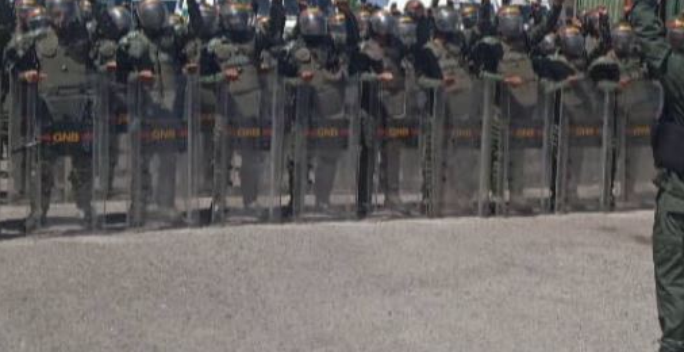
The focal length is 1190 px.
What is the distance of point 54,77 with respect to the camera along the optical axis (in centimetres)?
991

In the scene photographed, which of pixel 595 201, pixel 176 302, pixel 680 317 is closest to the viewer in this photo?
pixel 680 317

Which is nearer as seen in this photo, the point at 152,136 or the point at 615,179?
the point at 152,136

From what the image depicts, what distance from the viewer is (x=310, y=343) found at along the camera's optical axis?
22.3 ft

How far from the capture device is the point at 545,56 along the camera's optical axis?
11542 millimetres

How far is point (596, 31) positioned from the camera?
12.8 meters

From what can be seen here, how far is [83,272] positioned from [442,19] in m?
4.45

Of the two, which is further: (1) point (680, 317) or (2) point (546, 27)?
(2) point (546, 27)

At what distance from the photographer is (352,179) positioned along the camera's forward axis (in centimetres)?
1048

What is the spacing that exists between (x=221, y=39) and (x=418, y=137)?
1.97 metres

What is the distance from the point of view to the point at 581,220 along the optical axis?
1109 centimetres

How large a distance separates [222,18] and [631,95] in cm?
402

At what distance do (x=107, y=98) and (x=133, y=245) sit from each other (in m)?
1.23

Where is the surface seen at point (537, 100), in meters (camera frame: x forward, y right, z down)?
(11.10, 1.82, -0.70)

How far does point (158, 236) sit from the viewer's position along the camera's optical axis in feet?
31.1

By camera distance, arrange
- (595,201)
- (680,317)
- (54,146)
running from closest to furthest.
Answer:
(680,317), (54,146), (595,201)

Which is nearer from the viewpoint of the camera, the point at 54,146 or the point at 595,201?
the point at 54,146

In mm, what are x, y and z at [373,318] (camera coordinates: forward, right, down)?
(7404, 197, 882)

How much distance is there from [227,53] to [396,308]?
366 centimetres

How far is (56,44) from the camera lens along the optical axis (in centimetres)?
1009

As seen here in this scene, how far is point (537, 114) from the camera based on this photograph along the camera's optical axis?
1111 centimetres

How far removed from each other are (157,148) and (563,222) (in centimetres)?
378

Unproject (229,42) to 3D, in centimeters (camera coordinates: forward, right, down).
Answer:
(1065, -101, -119)
